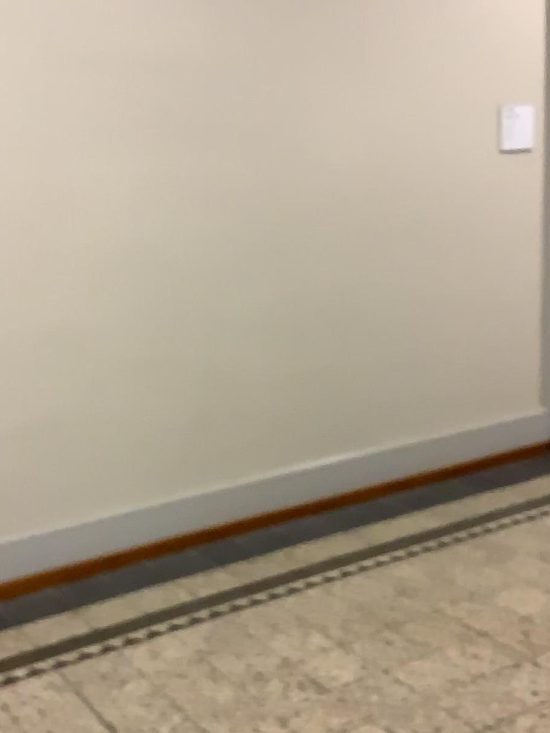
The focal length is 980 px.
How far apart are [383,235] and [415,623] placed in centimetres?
190

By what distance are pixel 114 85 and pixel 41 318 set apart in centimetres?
91

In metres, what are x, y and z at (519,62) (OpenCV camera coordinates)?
(1.18, -1.46, 4.79)

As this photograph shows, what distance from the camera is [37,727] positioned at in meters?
2.71

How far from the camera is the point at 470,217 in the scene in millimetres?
4757

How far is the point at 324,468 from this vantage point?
445 centimetres

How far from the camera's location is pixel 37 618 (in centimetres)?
341

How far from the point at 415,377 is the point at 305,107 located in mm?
1376

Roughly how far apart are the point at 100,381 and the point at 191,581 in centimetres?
85

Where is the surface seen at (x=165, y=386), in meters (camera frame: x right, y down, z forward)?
(-0.45, 0.08, 3.97)

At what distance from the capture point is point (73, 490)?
380cm

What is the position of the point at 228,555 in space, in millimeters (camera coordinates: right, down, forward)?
(-189, 765, 3953)

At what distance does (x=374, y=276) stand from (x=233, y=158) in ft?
2.96

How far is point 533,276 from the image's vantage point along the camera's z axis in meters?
5.05

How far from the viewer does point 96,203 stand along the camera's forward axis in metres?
3.69

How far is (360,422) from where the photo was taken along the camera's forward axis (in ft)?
15.0

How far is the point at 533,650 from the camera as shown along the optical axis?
9.95 feet

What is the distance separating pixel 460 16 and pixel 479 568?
8.24ft
